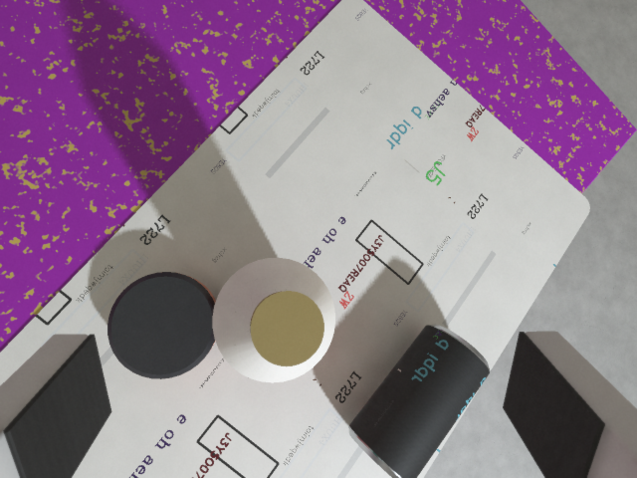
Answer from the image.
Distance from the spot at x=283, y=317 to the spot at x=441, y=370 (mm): 215
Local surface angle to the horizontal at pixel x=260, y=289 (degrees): 63
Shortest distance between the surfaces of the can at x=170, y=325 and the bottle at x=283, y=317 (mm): 4
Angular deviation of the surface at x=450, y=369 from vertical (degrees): 73
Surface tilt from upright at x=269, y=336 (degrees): 90
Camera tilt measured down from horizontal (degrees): 77
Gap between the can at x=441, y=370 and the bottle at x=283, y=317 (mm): 86
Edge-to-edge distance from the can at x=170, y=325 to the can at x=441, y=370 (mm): 135
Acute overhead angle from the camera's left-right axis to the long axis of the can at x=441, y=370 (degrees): 48
